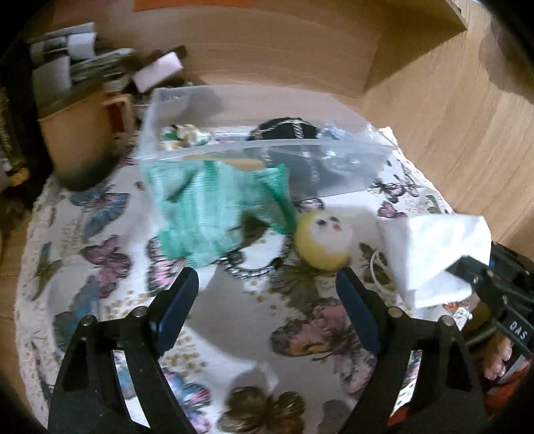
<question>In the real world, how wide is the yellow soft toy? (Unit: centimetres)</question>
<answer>4.3 cm</answer>
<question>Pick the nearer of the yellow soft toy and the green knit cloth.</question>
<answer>The green knit cloth</answer>
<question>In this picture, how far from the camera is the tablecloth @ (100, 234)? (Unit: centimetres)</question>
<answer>13.6 cm</answer>
